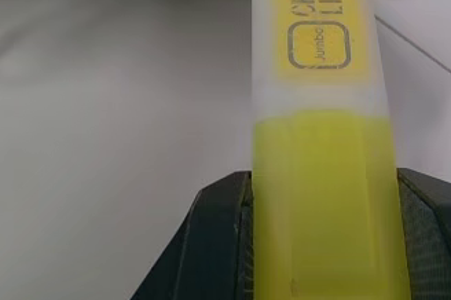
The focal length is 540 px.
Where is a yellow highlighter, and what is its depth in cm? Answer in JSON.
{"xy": [330, 273], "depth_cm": 8.2}
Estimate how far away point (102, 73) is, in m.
0.197
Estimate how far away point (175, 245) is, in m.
0.071
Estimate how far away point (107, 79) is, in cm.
19.7
